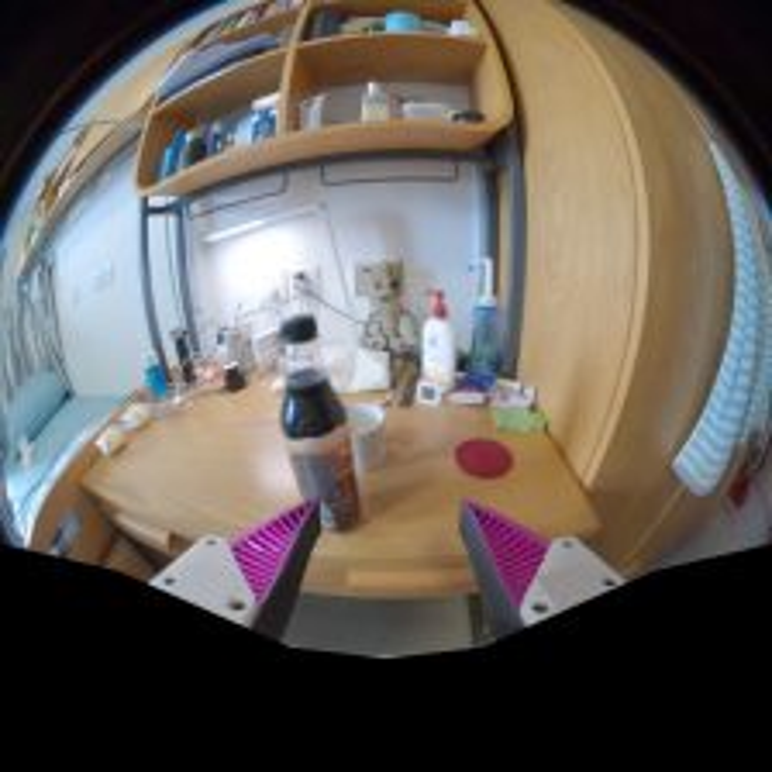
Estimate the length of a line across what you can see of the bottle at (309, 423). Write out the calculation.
Physical size ≈ 6.0 cm
Edges: (283, 428), (344, 418)
Apparent size = √((344 − 283)² + (428 − 418)²) = 62 px
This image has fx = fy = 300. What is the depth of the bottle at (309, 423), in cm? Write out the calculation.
Depth = focal length × physical size / apparent size = 300 × 6.0 / 62 = 29.0 cm
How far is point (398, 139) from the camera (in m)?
0.479
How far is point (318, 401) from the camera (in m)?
0.270
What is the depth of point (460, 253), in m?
0.702
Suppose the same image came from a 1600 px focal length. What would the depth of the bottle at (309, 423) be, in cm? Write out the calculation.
Depth = focal length × physical size / apparent size = 1600 × 6.0 / 62 = 154.8 cm
